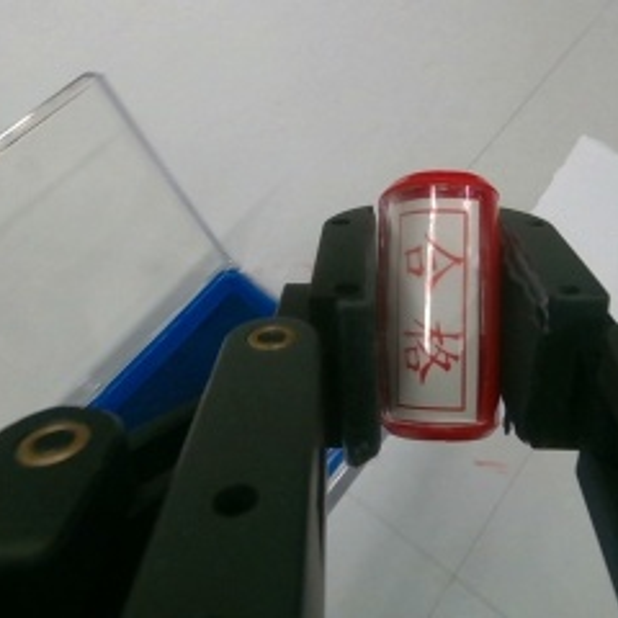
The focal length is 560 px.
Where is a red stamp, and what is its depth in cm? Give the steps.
Pixel: (436, 310)
Opposite edges: (439, 171), (439, 439)
Apparent span = 439 - 171 = 268 px
True span ≈ 4.8 cm
Distance = focal length * true span / apparent span = 560 * 4.8 / 268 = 10.0 cm
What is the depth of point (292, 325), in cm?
8.3
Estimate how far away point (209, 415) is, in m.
0.064
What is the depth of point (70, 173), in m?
0.248
